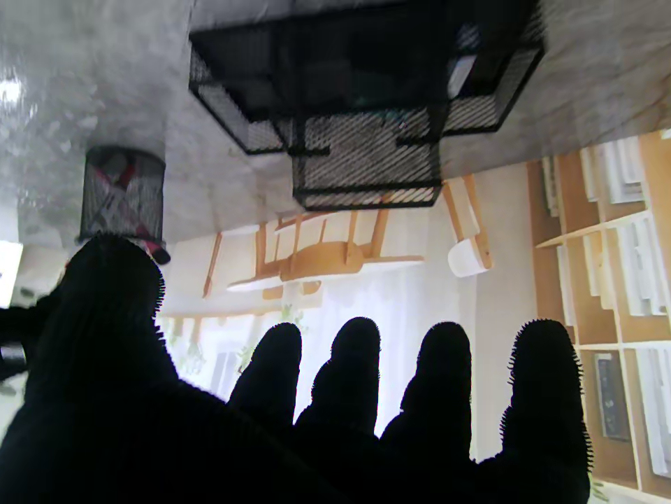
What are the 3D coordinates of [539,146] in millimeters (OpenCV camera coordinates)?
(227, -117, 427)

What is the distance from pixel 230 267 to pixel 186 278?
14.1cm

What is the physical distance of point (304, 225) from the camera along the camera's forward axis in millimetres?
664

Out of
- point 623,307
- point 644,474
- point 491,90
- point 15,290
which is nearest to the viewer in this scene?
point 491,90

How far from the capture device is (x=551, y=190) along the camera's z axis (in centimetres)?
44.3

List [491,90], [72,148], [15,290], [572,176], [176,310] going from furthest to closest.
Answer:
[15,290], [176,310], [572,176], [72,148], [491,90]

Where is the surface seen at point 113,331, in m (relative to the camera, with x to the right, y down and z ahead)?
(-0.037, 0.013, 0.063)

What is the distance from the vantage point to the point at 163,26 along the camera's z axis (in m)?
0.237

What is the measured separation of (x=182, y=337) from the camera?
0.798 meters

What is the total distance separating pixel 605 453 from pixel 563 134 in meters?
0.309

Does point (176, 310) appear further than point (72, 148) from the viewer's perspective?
Yes

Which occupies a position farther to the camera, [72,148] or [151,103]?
[72,148]

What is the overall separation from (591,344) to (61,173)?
62.0 cm

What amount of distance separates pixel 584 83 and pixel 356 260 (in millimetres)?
338

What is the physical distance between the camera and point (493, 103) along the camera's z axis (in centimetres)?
30.3

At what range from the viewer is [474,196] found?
49.7 cm

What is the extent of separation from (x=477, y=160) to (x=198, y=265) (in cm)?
61.7

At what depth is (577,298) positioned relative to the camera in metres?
0.392

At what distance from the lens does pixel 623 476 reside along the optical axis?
330mm

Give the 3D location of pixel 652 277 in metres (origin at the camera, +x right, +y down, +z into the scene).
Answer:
(0.302, 0.024, 0.364)

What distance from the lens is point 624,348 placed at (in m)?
0.357

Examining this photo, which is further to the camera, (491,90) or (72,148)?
(72,148)

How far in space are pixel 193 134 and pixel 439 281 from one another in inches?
12.97
